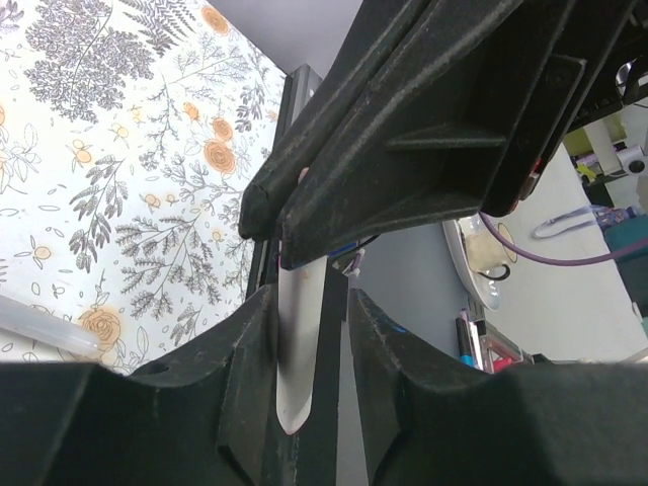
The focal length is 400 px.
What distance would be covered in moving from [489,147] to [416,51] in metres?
0.04

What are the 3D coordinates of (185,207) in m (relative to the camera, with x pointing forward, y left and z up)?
(0.371, 0.122, 0.037)

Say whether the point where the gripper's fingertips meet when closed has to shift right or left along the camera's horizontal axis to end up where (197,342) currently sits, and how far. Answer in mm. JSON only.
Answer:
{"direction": "left", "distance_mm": 26}

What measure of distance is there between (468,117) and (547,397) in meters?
0.11

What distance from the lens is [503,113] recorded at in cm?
11.6

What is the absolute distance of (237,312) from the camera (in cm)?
11.2

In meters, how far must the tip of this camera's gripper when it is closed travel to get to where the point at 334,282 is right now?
0.35

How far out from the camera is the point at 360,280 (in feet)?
1.78

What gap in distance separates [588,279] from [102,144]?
2.09 meters

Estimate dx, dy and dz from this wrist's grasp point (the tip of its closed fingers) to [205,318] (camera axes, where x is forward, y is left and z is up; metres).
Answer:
(0.194, 0.095, -0.044)

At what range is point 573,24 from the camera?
0.12m

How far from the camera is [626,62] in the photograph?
20.1 cm

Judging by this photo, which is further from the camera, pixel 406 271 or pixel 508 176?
pixel 406 271

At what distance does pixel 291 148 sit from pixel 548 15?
77 mm

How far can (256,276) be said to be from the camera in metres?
0.41

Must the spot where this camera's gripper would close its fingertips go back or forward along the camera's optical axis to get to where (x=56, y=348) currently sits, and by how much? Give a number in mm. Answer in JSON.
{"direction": "forward", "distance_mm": 104}

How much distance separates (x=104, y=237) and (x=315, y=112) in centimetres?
26.8

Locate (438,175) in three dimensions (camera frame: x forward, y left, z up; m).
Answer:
(0.129, -0.040, 0.023)

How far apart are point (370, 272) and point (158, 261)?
0.32m

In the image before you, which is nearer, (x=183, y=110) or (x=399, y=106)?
(x=399, y=106)

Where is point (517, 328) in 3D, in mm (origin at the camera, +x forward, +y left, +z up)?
(1903, -974, -395)

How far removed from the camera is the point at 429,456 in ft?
0.18

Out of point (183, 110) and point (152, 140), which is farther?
point (183, 110)

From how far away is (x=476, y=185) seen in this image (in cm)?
12.8

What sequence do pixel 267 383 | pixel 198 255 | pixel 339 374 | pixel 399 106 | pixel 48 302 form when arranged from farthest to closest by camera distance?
pixel 339 374, pixel 198 255, pixel 48 302, pixel 267 383, pixel 399 106

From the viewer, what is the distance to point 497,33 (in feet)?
0.36

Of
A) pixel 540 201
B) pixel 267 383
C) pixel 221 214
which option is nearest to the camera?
pixel 267 383
